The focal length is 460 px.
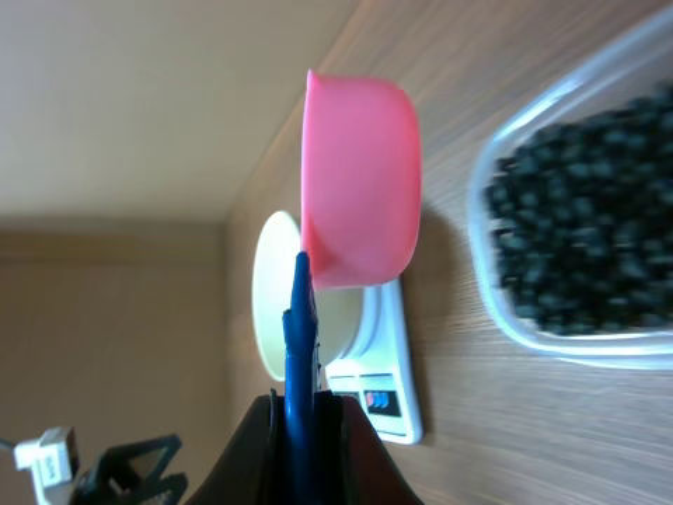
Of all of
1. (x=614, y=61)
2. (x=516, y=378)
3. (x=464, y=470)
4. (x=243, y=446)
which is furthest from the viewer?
(x=464, y=470)

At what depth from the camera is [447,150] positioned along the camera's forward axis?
380 millimetres

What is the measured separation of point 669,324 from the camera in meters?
0.177

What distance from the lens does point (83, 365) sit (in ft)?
3.407

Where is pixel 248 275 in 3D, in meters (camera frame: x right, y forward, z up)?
(-0.189, 0.966, -0.049)

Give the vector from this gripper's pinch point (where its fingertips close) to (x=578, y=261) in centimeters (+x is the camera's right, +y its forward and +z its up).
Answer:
(11.0, 10.7, 3.1)

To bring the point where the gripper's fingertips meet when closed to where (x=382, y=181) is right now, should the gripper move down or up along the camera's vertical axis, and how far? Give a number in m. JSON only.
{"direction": "up", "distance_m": 0.055}

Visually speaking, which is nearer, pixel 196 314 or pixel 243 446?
pixel 243 446

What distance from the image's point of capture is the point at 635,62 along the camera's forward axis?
17.8cm

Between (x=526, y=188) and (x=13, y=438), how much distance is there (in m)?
1.184

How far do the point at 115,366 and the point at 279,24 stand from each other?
0.887 m

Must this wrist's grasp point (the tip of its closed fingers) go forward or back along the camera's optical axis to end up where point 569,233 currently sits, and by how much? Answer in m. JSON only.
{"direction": "forward", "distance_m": 0.110}

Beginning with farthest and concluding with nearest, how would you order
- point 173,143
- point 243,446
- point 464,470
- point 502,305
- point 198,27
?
point 173,143, point 198,27, point 464,470, point 502,305, point 243,446

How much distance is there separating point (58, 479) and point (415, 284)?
0.362 metres

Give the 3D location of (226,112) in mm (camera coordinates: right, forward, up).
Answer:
(-177, 719, 224)

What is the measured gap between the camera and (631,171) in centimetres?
19.4

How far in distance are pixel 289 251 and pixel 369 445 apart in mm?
443

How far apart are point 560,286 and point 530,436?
0.475ft

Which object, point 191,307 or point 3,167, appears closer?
point 3,167

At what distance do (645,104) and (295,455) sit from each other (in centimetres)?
20.1

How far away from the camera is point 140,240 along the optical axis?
45.04 inches

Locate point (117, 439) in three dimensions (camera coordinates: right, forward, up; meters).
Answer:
(-0.516, 1.034, -0.440)

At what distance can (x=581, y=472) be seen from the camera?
10.64 inches

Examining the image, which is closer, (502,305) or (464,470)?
(502,305)

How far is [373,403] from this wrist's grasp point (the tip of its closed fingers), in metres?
0.370

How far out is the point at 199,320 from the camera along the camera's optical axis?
3.799ft

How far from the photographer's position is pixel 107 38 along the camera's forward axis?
20.87 inches
